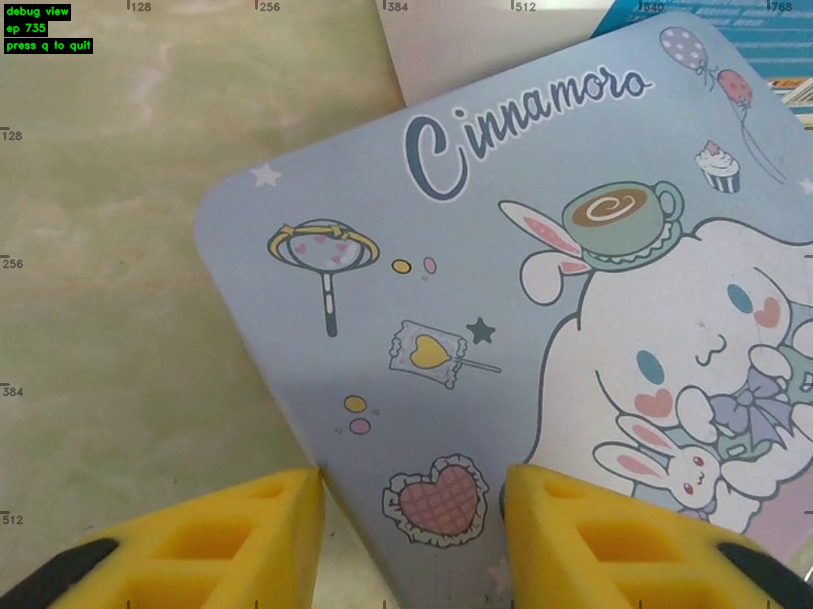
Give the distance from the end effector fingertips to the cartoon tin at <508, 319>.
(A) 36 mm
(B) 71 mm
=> A
